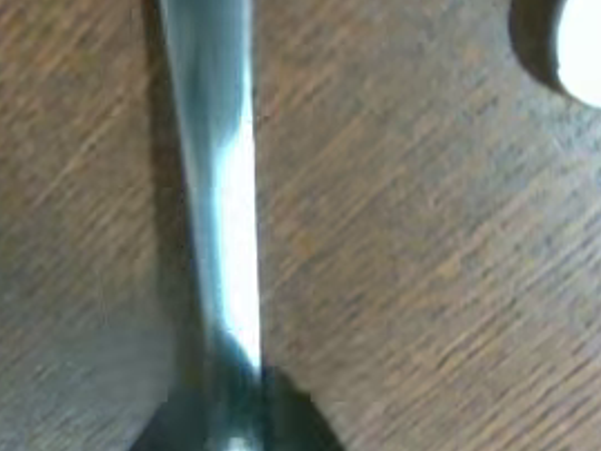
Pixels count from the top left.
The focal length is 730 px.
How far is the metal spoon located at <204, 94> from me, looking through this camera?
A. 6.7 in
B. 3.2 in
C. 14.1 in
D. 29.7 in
B. 3.2 in

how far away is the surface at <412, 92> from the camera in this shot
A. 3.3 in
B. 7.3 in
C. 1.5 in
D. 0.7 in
A. 3.3 in

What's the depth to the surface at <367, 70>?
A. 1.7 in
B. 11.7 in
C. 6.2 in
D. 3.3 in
D. 3.3 in

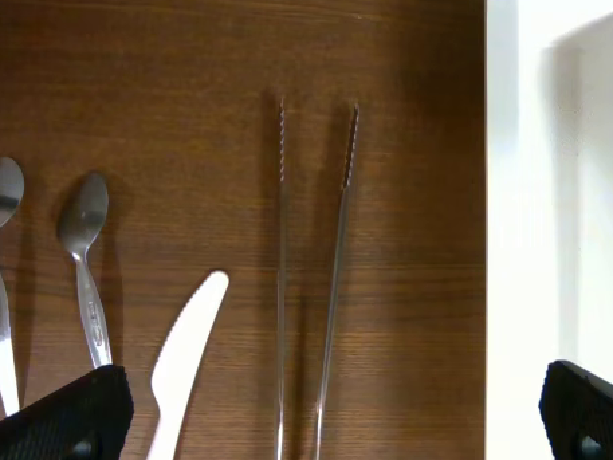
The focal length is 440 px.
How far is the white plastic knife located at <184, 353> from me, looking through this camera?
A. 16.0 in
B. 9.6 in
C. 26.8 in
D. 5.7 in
B. 9.6 in

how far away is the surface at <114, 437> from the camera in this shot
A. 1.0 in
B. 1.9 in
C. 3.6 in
C. 3.6 in

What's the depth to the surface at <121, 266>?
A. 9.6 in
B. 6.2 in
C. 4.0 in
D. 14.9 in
A. 9.6 in

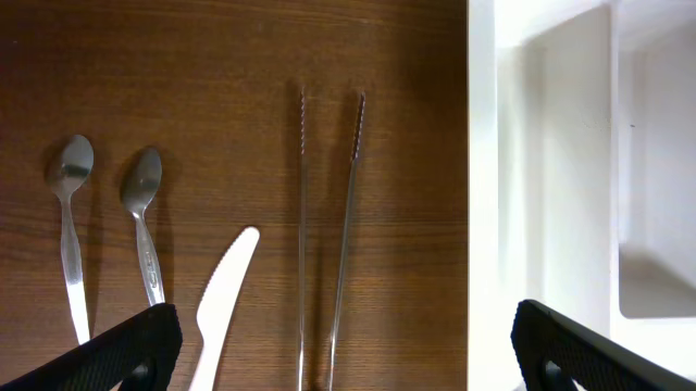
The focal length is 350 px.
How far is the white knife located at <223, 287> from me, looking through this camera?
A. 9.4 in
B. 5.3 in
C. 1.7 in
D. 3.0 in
A. 9.4 in

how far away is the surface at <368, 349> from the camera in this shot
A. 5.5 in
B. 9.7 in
B. 9.7 in

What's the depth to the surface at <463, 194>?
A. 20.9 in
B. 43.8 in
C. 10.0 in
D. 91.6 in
C. 10.0 in

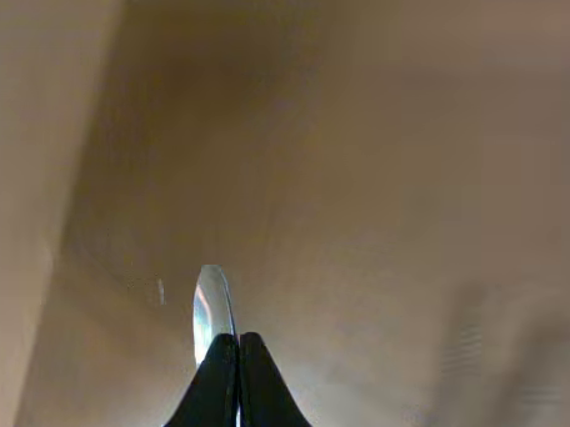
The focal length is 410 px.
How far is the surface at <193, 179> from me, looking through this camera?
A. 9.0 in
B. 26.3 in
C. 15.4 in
C. 15.4 in

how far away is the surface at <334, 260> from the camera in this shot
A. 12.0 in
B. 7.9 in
A. 12.0 in

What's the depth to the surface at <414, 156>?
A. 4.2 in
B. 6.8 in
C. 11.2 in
C. 11.2 in

